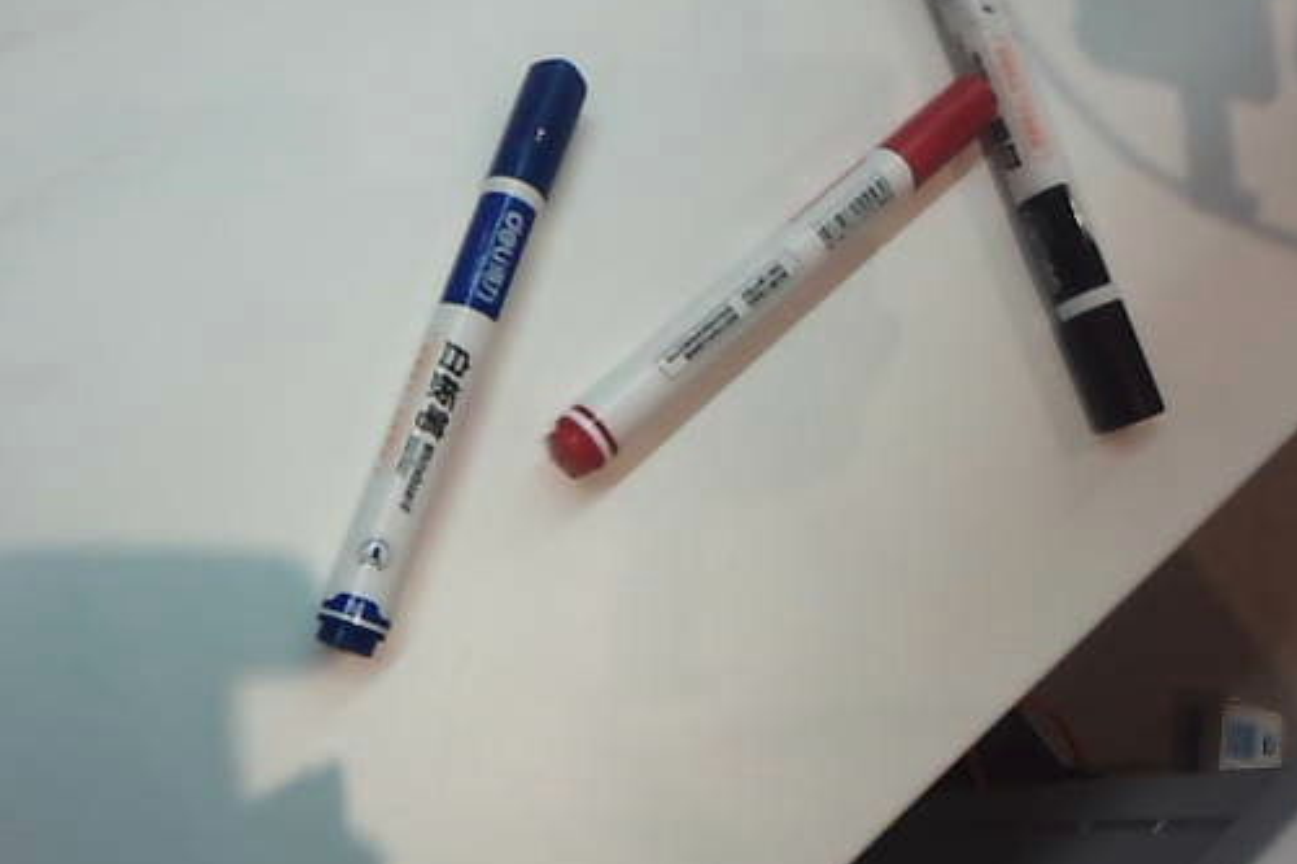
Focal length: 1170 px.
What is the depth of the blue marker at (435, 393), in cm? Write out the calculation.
Actual size ≈ 14.4 cm
Edge pixels: (342, 649), (558, 60)
Size in pixels = √((558 − 342)² + (649 − 60)²) = 627 px
Distance = focal length × actual size / size in pixels = 1170 × 14.4 / 627 = 26.9 cm
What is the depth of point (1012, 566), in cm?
29.7
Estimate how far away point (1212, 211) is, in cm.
32.3
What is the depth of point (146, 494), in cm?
25.7
